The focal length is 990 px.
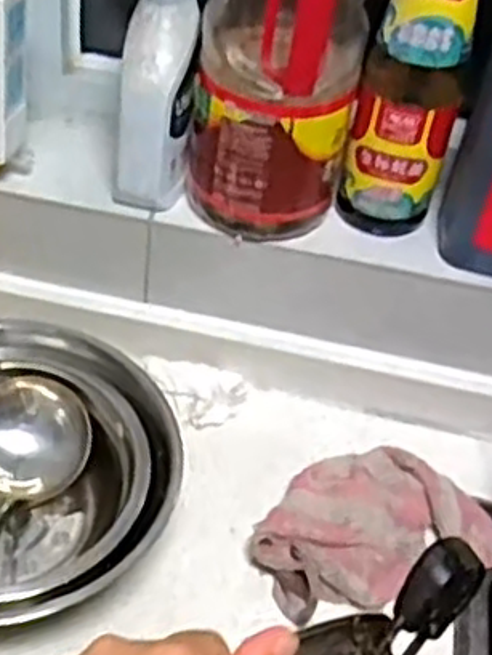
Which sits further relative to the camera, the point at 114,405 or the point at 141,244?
the point at 141,244

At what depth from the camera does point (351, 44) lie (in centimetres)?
67.5

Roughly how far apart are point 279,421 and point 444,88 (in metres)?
0.28

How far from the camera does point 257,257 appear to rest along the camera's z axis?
31.46 inches

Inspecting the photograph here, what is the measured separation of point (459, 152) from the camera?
2.460 ft

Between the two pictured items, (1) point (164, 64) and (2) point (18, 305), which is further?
(2) point (18, 305)

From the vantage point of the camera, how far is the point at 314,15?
2.053 feet

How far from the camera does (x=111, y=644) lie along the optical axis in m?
0.34

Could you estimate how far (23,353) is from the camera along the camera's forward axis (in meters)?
0.69

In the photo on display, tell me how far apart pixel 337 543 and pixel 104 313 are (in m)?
0.26

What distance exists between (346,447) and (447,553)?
34.8 centimetres

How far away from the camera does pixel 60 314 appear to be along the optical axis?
2.664ft

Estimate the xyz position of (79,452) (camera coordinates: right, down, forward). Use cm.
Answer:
(-12.3, 9.2, 71.7)

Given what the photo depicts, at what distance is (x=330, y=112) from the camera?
0.68 metres

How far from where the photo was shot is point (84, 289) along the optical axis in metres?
0.78

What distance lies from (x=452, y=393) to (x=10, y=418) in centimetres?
34.5

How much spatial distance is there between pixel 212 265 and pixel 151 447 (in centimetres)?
18.3

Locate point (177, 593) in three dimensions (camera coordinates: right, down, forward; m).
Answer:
(-0.047, 0.180, 0.665)

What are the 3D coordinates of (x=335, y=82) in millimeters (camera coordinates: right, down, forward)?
(60, -166, 677)

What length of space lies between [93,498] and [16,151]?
27.8 centimetres

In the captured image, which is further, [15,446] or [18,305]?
[18,305]
